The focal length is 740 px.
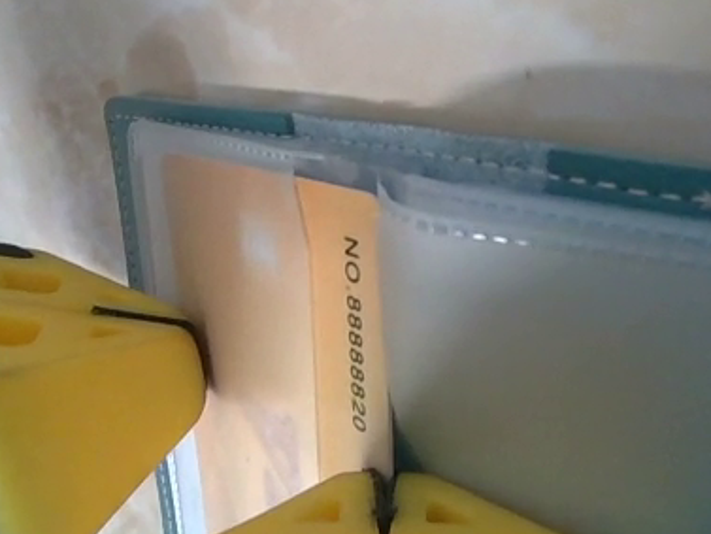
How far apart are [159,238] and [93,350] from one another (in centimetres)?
3.1

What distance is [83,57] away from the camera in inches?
6.04

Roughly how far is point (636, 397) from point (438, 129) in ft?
0.120

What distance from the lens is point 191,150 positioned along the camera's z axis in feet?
0.376

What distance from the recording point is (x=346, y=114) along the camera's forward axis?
0.312 ft

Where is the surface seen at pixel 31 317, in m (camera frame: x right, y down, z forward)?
(-0.047, 0.007, 0.110)

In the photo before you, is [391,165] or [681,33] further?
[391,165]

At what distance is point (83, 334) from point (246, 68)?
0.046m

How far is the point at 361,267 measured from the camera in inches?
3.42

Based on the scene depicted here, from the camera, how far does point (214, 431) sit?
13.5cm

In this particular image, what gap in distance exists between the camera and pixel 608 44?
65 millimetres

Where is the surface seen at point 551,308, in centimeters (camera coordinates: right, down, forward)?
(1.8, 0.4, 6.7)

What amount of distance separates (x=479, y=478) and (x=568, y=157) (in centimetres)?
3.6

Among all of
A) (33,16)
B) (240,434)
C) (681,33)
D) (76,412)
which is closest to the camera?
(681,33)

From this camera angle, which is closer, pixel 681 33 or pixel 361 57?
pixel 681 33

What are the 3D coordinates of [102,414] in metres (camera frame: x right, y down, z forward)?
(-0.035, 0.021, 0.106)

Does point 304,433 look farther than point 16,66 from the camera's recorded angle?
No

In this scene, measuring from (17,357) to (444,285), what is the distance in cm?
5.8

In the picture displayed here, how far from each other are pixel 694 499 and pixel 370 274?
0.040 m

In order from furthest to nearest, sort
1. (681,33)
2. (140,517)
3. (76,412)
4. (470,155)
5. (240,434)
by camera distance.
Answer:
1. (140,517)
2. (240,434)
3. (76,412)
4. (470,155)
5. (681,33)

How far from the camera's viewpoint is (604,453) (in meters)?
0.068

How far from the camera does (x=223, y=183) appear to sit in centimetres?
10.8

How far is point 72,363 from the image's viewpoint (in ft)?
0.332
